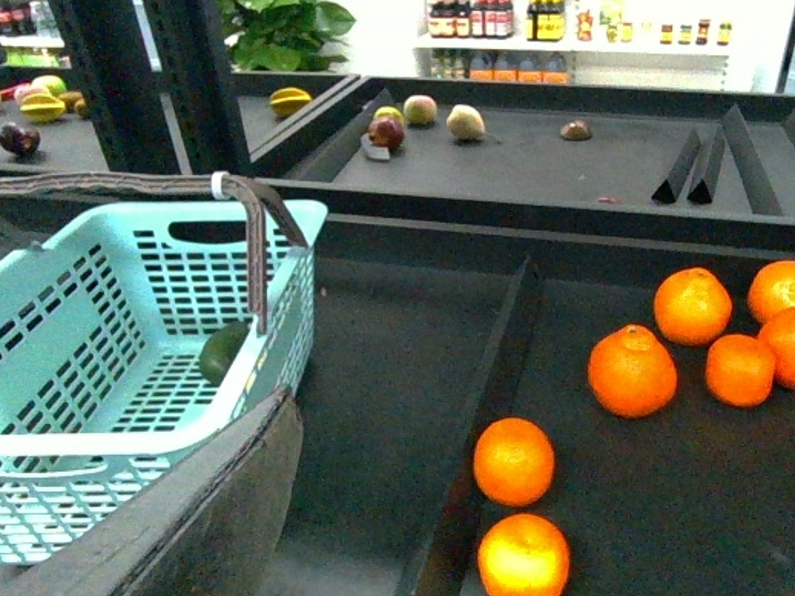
Check whether the orange fruit at pixel 524,553 sits less than 30 cm away from the jaw tips. Return JSON.
Answer:
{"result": false}
